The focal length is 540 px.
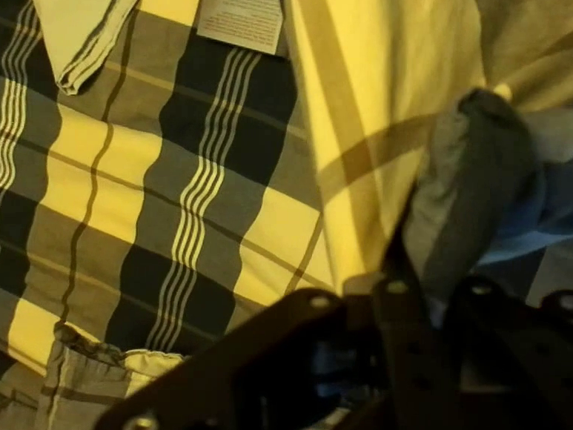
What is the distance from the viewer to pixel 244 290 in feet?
2.189

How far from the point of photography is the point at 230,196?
663mm

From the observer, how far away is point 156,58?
2.251ft

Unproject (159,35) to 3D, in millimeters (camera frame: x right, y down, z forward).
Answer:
(-157, -223, 681)

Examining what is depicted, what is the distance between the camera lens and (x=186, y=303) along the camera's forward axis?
27.79 inches

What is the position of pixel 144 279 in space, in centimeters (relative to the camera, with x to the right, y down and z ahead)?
(-18.8, 8.5, 73.1)

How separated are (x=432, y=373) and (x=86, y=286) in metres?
0.751

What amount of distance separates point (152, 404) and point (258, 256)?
1.848 feet

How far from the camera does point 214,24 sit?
2.131 feet

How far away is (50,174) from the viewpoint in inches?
30.68

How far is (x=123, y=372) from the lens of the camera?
27.68 inches

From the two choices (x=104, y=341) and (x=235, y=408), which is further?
(x=104, y=341)

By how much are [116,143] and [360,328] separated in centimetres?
66.1

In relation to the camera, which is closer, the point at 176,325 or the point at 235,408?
the point at 235,408

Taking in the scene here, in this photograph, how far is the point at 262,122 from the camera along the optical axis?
25.01 inches

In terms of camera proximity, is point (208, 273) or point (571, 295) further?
point (208, 273)

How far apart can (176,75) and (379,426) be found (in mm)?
645
